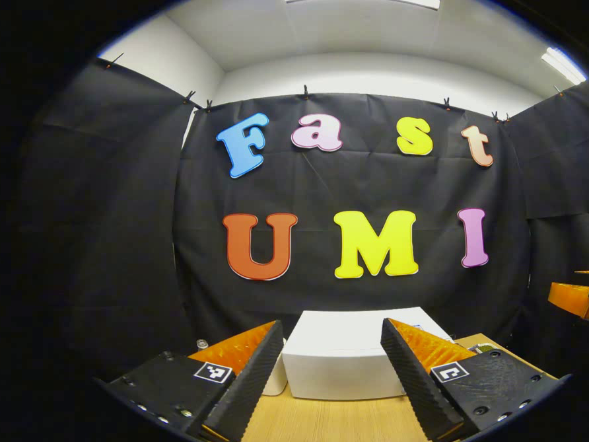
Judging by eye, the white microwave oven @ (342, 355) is 34cm from the camera.
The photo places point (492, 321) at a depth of 57cm.
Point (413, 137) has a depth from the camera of 78cm.
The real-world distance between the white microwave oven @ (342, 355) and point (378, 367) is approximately 9cm.
